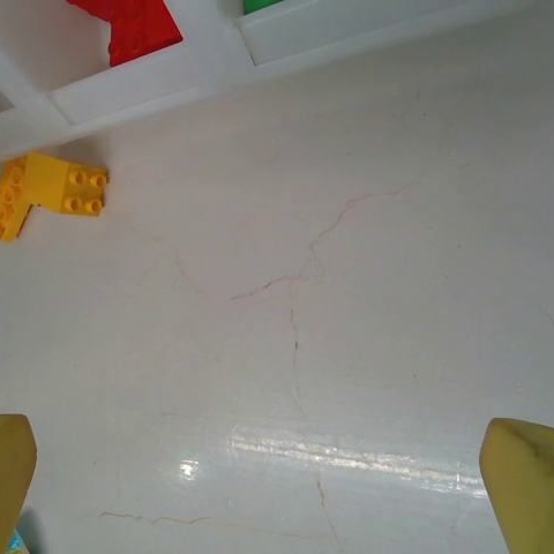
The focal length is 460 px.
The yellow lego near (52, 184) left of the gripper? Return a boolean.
True
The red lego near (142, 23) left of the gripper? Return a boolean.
True
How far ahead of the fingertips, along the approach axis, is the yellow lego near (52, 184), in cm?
Still 20.2cm.
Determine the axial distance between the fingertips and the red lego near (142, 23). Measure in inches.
I'd say 7.9in.
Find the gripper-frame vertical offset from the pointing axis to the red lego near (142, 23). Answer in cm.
Go 8.5cm up.
